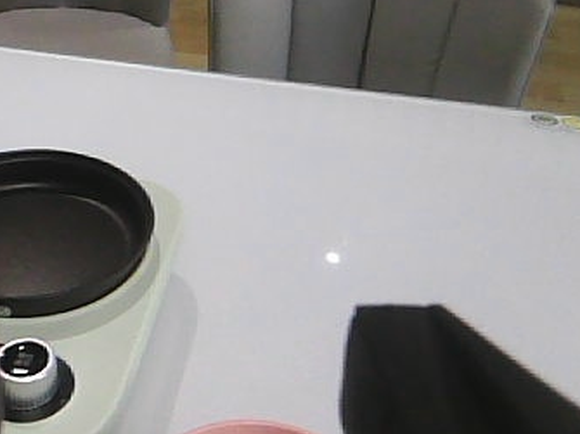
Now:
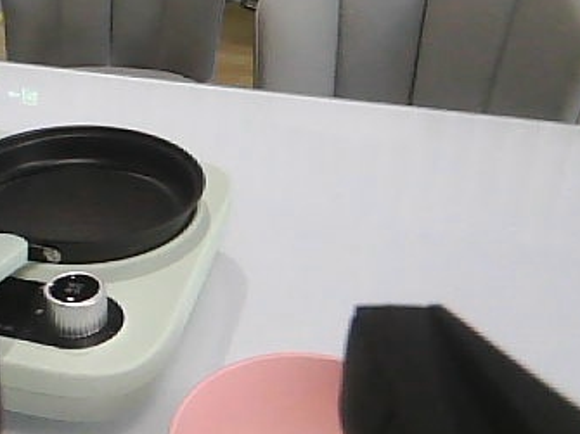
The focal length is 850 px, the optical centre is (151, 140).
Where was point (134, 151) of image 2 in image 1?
[83, 175]
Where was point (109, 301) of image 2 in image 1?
[60, 364]
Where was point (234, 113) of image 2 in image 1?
[187, 100]
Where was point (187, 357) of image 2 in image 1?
[139, 397]
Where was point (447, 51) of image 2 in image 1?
[401, 7]
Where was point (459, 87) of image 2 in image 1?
[412, 44]
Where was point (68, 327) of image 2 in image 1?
[18, 399]
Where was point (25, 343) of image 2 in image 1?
out of view
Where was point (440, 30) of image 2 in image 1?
out of view
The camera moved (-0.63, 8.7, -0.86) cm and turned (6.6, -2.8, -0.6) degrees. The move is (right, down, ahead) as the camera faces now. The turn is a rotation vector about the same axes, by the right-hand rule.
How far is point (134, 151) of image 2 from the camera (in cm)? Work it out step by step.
In image 1: (83, 175)
Lens distortion: small
With the camera's turn undone = (83, 175) rotated by (-6.6, 2.8, 0.6) degrees = (123, 273)
Disparity in y = 273 - 151 = 122 px
Pixels from centre = 273 - 140 = 133 px
Depth = (focal length * move down - pixels from centre * move ahead) / disparity = (850 * 8.7 - 133 * (-0.86)) / 122 = (7395 - (-114.38)) / 122 = 7509.38 / 122 = 61.6 cm
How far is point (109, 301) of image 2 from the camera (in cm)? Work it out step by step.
In image 1: (60, 364)
Lens distortion: small
With the camera's turn undone = (60, 364) rotated by (-6.6, 2.8, 0.6) degrees = (96, 471)
Disparity in y = 471 - 301 = 170 px
Pixels from centre = 471 - 140 = 331 px
Depth = (focal length * move down - pixels from centre * move ahead) / disparity = (850 * 8.7 - 331 * (-0.86)) / 170 = (7395 - (-284.66)) / 170 = 7679.66 / 170 = 45.2 cm
